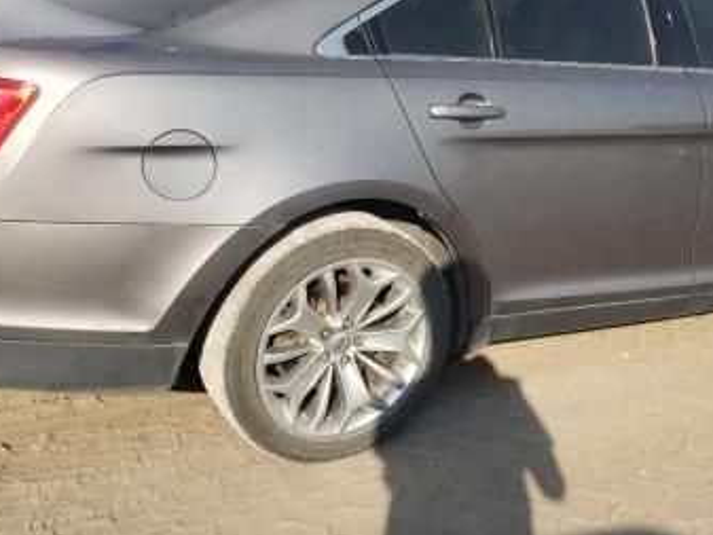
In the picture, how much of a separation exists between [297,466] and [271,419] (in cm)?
21

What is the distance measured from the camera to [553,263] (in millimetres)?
3638

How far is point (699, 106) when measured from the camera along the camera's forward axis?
3.77 m

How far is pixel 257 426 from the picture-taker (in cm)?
329

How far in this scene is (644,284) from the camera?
385 centimetres

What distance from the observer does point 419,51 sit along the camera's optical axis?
11.0ft

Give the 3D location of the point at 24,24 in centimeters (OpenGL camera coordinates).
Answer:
(-94, 70, -316)

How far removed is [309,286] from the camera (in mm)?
3277

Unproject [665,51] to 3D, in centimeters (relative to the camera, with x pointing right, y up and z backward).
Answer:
(110, 77, -380)

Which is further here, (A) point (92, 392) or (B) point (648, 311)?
(B) point (648, 311)

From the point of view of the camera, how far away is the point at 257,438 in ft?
10.9

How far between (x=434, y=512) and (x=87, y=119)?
147 centimetres

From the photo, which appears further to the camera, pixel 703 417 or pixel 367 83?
pixel 703 417

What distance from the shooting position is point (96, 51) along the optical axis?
9.66ft

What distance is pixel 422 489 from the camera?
131 inches

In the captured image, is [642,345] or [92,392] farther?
[642,345]

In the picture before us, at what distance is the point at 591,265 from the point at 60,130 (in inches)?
71.5

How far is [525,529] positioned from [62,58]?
5.96 ft

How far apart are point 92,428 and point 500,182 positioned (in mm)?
1524

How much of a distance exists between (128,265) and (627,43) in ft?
6.23

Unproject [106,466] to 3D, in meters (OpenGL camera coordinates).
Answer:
(-0.74, -0.59, -3.39)
